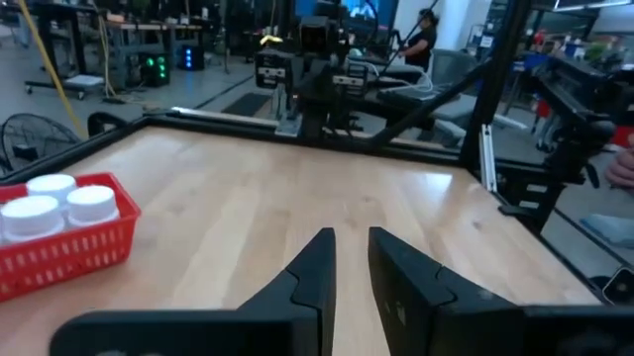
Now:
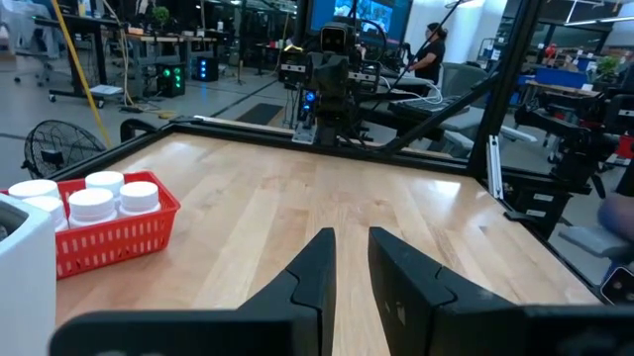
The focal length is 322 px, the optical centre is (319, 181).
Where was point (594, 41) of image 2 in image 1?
[581, 26]
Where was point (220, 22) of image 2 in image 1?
[205, 8]
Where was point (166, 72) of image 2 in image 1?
[150, 62]
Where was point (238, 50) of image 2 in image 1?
[224, 39]
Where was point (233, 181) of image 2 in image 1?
[209, 179]
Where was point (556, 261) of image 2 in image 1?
[554, 260]
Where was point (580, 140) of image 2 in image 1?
[574, 129]
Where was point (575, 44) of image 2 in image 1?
[563, 29]
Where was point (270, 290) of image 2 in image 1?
on the gripper
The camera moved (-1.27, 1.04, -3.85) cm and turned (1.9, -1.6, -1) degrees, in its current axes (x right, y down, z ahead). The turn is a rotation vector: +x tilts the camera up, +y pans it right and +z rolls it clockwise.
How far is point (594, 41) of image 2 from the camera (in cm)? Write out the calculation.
Same point in image 1: (581, 26)
Lens distortion: small
Corrected for the turn = (581, 26) rotated by (-1.9, 1.6, 1) degrees = (595, 40)
Shift in x = 595 - 594 = 1 px, too small to triangulate
Estimated depth ≈ 352.6 cm
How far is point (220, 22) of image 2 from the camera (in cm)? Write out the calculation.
Same point in image 1: (205, 8)
Lens distortion: small
Corrected for the turn = (205, 8) rotated by (-1.9, 1.6, 1) degrees = (220, 21)
Shift in y = 21 - 22 = -1 px, too small to triangulate
Estimated depth ≈ 417.0 cm
